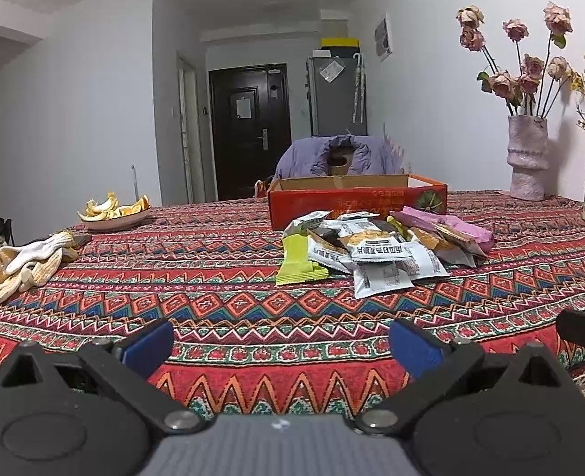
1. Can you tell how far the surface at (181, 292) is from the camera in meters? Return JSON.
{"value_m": 0.35}
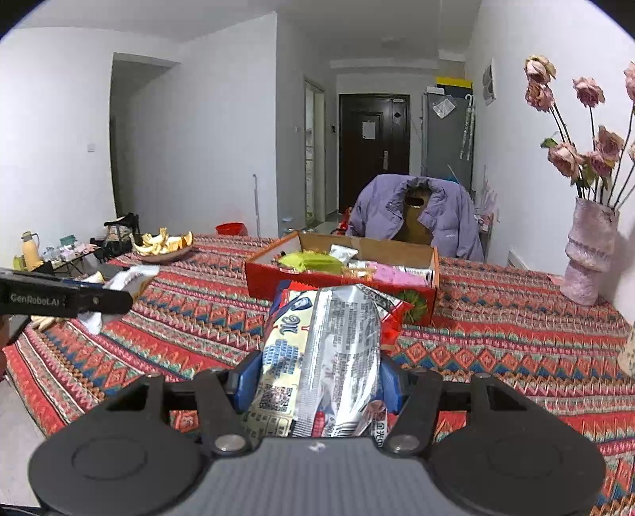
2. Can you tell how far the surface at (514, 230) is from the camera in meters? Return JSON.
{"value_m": 1.35}
